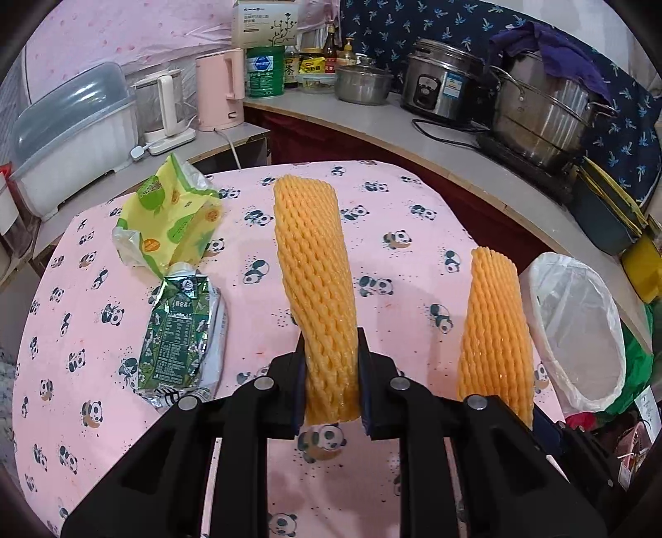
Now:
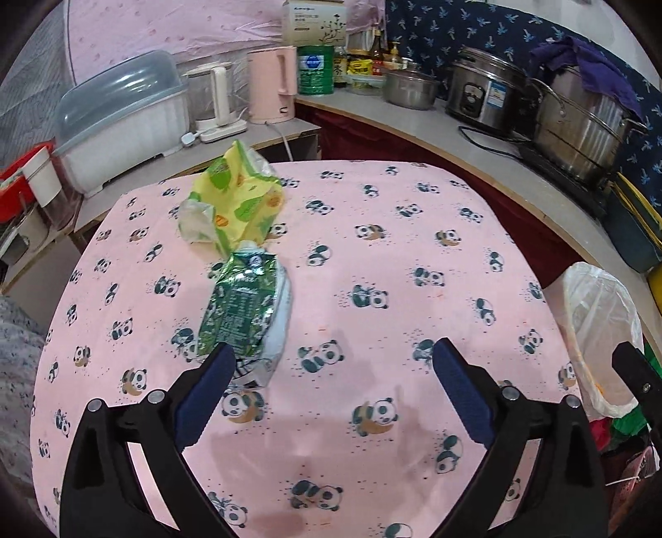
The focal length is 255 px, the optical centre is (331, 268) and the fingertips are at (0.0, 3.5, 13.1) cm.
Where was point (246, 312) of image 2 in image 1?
[182, 339]
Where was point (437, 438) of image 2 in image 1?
[393, 460]
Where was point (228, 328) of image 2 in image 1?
[166, 358]
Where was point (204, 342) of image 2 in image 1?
[144, 374]
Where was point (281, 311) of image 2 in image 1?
[217, 336]
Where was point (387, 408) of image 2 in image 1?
[334, 433]
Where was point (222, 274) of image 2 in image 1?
[157, 300]
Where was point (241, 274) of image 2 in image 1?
[175, 299]
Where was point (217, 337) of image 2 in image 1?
[155, 368]
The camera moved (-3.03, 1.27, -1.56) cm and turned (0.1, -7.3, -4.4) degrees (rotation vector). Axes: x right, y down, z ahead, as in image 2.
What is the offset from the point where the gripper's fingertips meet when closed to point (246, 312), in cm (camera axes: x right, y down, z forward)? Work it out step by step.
Match in image 1: (182, 339)
Lens distortion: too large to triangulate
Depth ≈ 21.1 cm
Right of the camera ≈ -7.4 cm
Down from the camera ≈ 3.8 cm
From the fingertips = (right, down, depth) - fingertips = (-7.4, 3.8, 21.1) - (0.0, 3.5, 13.1) = (-7.4, 0.3, 8.0) cm
Between the fingers? no
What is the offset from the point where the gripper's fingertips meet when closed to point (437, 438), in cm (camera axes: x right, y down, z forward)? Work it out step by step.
Match in image 1: (393, 460)
Lens distortion: too large to triangulate
Depth ≈ 15.3 cm
Right of the camera ≈ 8.2 cm
Down from the camera ≈ 13.1 cm
From the fingertips = (right, down, depth) - fingertips = (8.2, 13.1, 15.3) - (0.0, 3.5, 13.1) = (8.2, 9.6, 2.2) cm
Between the fingers? no
